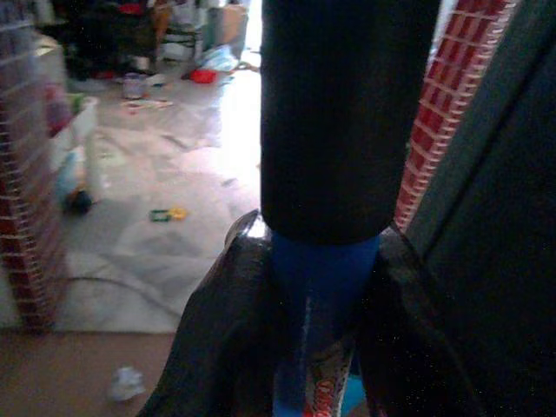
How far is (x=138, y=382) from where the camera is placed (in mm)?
870

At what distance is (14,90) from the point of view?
2.210 feet

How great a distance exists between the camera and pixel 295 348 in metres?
0.076

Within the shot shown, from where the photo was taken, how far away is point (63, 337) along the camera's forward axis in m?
0.947

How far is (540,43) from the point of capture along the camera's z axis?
719 mm

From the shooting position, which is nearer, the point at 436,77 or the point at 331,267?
the point at 331,267

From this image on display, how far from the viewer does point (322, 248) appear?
0.202 ft

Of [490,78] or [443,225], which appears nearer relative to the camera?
[490,78]

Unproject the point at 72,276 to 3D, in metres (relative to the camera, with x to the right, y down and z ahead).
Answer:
(-0.649, 0.228, 1.112)

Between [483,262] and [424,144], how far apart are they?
13.91 inches

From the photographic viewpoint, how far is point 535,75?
2.475 feet

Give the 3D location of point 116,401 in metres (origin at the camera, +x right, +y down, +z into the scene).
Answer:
(-0.390, 0.475, 0.852)

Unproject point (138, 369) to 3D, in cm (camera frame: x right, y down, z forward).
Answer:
(-36.4, 42.9, 91.7)

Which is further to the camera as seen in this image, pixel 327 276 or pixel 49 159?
pixel 49 159

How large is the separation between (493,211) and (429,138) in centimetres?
24.4

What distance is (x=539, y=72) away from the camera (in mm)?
749

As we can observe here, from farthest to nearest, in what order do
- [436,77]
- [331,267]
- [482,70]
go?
[436,77]
[482,70]
[331,267]

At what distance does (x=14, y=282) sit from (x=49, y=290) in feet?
0.288

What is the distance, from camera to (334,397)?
93mm

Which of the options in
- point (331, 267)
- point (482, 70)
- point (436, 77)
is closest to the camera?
point (331, 267)

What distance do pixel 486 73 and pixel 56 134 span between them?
3.600 ft

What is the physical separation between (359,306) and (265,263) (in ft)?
0.069

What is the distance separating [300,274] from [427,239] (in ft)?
3.381
